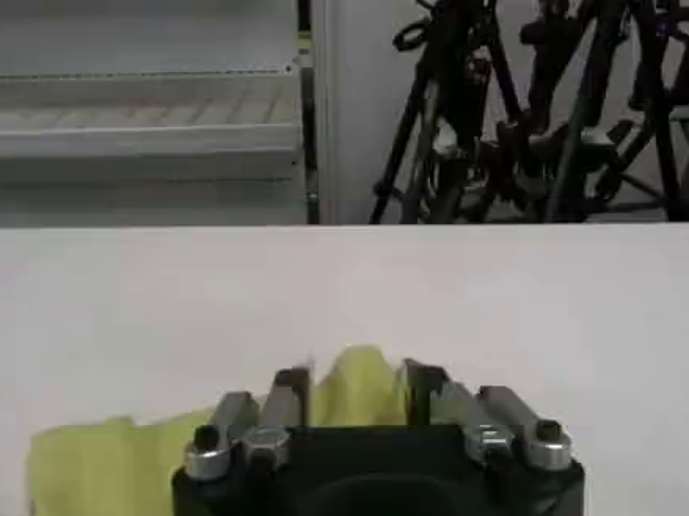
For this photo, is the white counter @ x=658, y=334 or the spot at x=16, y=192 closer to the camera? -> white counter @ x=658, y=334
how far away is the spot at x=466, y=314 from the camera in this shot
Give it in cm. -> 28.9
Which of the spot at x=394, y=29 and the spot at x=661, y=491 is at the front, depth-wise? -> spot at x=661, y=491
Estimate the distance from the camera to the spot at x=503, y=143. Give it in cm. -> 90.2
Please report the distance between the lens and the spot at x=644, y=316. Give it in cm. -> 28.5
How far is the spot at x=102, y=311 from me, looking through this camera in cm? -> 29.6
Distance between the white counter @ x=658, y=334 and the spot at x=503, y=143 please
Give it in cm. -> 68.4
